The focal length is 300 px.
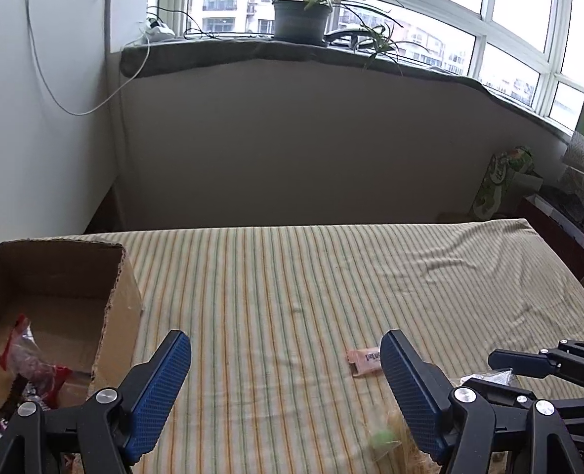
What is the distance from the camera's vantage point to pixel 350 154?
0.744 meters

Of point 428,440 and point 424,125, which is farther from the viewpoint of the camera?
point 424,125

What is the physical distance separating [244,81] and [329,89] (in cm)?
19.0

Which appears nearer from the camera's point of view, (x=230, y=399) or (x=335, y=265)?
(x=230, y=399)

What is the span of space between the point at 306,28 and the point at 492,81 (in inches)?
58.96

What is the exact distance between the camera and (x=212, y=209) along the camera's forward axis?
78.0cm

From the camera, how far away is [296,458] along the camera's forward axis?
154 mm

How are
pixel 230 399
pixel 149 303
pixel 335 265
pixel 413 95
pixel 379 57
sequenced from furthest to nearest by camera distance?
pixel 413 95 > pixel 379 57 > pixel 335 265 > pixel 149 303 > pixel 230 399

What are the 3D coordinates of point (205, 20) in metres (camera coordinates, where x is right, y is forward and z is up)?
(-0.375, 1.069, 0.971)

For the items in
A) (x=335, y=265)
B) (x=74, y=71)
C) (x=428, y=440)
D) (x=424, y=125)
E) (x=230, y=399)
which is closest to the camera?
(x=428, y=440)

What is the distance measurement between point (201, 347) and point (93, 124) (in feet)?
1.808

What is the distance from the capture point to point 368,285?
28.8 centimetres

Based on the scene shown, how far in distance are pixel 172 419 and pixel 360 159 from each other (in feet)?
2.370

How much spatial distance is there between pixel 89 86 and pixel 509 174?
1125mm

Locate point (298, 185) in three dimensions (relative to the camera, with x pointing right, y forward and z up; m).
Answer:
(0.017, 0.776, 0.133)

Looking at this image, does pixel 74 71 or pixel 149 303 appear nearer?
pixel 149 303

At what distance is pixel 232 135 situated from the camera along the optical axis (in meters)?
0.669

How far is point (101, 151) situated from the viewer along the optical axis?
1.833 feet

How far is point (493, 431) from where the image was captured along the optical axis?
5.2cm

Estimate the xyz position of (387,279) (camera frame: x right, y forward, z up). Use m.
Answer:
(0.097, 0.297, -0.043)

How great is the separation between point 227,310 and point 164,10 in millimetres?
1117

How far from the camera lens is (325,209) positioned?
83.2 centimetres

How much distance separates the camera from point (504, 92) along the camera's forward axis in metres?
1.432
